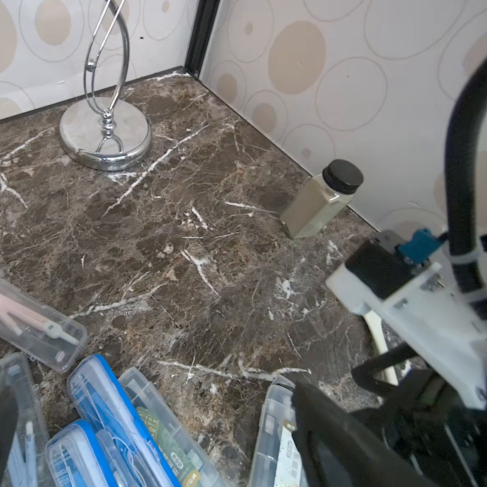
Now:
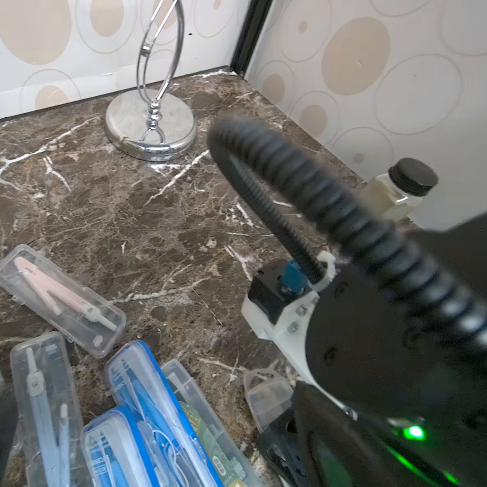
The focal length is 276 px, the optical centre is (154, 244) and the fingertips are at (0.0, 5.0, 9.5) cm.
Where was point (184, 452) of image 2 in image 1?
[140, 454]
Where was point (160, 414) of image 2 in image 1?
[117, 422]
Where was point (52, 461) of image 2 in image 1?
[19, 477]
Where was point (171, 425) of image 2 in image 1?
[127, 432]
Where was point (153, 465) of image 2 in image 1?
[113, 470]
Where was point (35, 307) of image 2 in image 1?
out of view
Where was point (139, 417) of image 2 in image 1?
[100, 426]
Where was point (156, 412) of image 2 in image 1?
[113, 421]
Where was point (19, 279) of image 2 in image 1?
out of view
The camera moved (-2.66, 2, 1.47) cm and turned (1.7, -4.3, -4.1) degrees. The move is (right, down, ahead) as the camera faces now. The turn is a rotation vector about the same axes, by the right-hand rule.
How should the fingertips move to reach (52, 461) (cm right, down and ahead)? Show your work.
Match in image 1: (19, 477)
Lens distortion: small
With the camera's turn undone = (19, 477) rotated by (-1.7, 4.3, 4.1) degrees = (25, 473)
Shift in x = 25 - 52 = -27 px
Pixels from centre = 25 - 154 = -129 px
Depth = (focal length · move right - pixels from centre · move ahead) / shift = (276 · (-2.66) - (-129) · 1.47) / (-27) = (-734.16 - (-189.63)) / (-27) = -544.53 / (-27) = 20.2 cm
Right of the camera ≈ -7.4 cm
Down from the camera ≈ 14.9 cm
From the fingertips = (right, down, depth) - fingertips = (-7.4, 14.9, 20.2) - (0.0, 5.0, 9.5) = (-7.4, 9.9, 10.7) cm
Would the fingertips close on that exact spot? no
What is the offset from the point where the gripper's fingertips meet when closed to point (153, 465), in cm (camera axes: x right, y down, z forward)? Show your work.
Match in image 1: (113, 470)
Lens distortion: small
With the camera's turn undone = (113, 470) rotated by (-1.7, 4.3, 4.1) degrees = (117, 479)
Shift in x = 117 - 153 = -36 px
Pixels from centre = 117 - 154 = -37 px
Depth = (focal length · move right - pixels from centre · move ahead) / shift = (276 · (-2.66) - (-37) · 1.47) / (-36) = (-734.16 - (-54.39)) / (-36) = -679.77 / (-36) = 18.9 cm
Right of the camera ≈ 0.0 cm
Down from the camera ≈ 14.2 cm
From the fingertips = (right, down, depth) - fingertips = (0.0, 14.2, 18.9) - (0.0, 5.0, 9.5) = (0.0, 9.2, 9.4) cm
Would the fingertips close on that exact spot? no
